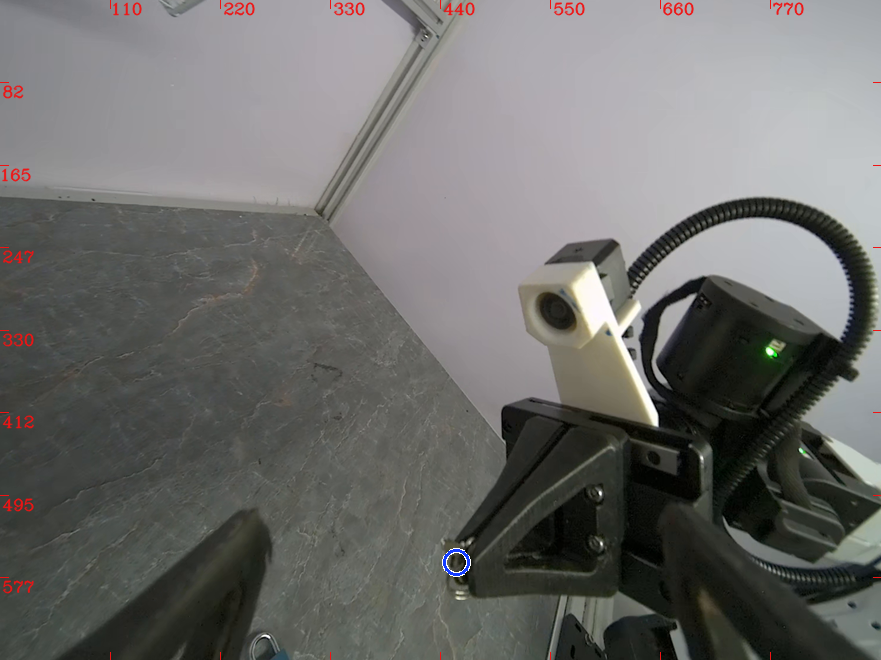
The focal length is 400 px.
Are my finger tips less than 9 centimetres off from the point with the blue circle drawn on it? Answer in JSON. {"answer": true}
